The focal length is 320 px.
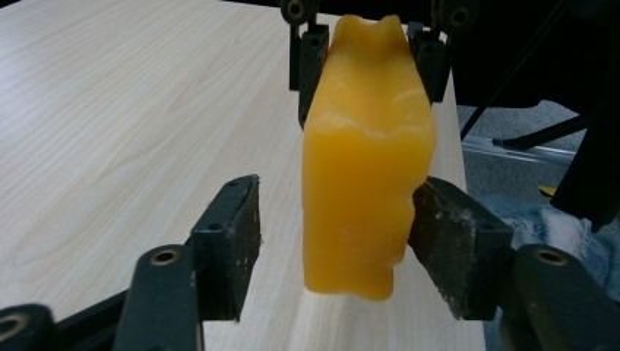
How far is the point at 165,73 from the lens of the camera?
332mm

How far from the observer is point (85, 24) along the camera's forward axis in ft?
1.338

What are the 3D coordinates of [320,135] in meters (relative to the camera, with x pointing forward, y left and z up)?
(0.071, -0.002, 0.009)

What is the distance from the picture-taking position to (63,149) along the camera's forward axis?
0.804 ft

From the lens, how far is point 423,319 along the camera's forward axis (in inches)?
6.71

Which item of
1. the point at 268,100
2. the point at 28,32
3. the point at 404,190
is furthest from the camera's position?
the point at 28,32

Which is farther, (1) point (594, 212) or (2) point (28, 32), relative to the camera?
(2) point (28, 32)

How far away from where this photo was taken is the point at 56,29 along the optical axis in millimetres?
392

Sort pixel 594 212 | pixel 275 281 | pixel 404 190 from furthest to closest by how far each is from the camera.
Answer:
pixel 594 212 → pixel 275 281 → pixel 404 190

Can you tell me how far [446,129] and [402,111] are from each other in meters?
0.232

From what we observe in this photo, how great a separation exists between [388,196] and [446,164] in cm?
19.7

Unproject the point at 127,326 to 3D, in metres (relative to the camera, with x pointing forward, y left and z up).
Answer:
(0.049, 0.028, -0.023)

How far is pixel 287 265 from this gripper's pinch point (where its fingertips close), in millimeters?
90

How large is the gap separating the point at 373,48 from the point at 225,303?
77mm

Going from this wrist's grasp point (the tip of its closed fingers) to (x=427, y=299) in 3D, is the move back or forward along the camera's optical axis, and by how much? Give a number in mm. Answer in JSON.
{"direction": "forward", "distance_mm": 65}

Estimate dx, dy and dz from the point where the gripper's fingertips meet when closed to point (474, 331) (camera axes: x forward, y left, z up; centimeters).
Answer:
(5.4, -7.8, -7.5)

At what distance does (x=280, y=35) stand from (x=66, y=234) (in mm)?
325

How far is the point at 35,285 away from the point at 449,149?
294mm

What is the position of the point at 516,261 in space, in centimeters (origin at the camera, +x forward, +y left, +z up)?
(6.5, -4.2, -1.8)

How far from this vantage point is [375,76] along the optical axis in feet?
0.303

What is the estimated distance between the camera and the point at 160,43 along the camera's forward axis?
0.382 m

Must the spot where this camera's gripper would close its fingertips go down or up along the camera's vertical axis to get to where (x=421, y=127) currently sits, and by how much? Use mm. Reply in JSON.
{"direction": "up", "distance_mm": 18}

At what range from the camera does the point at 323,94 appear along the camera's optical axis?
81 millimetres

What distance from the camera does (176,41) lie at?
38.6cm

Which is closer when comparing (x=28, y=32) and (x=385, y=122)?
(x=385, y=122)

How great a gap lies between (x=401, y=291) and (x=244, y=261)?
0.128 metres

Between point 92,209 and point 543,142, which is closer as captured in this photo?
point 92,209
